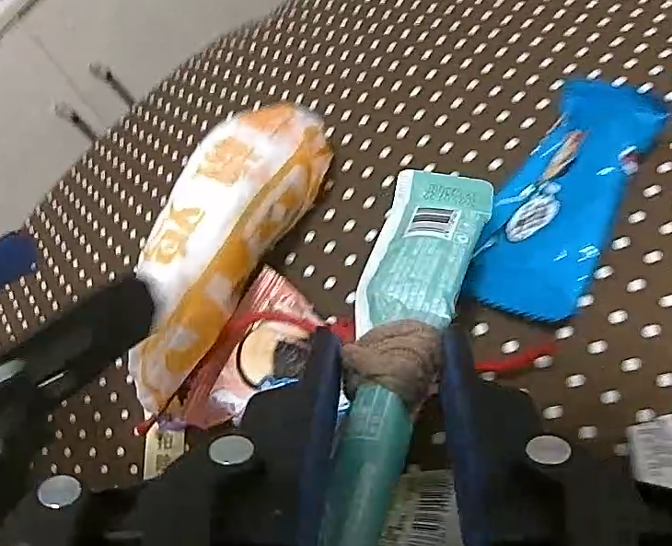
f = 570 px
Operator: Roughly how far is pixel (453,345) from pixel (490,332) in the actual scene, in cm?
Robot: 6.7 centimeters
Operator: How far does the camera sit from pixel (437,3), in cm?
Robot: 27.9 centimeters
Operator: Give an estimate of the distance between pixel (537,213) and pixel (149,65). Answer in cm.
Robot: 67.8 centimeters
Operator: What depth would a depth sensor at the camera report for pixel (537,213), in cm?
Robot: 17.8 centimeters
